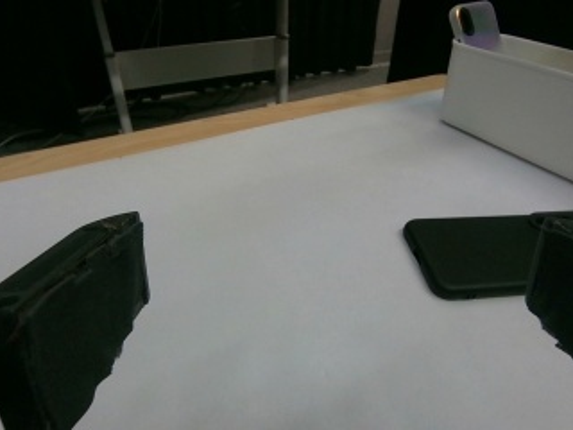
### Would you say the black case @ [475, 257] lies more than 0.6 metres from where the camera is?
No.

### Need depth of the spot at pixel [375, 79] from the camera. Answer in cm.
About 252.7 centimetres.

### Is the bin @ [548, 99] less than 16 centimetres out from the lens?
No.

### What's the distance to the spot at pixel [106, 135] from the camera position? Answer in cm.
Approximately 179.2 centimetres.

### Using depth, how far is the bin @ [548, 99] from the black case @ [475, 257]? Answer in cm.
20.4 centimetres or so.

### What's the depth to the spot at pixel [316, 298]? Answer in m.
I'd say 0.250 metres.

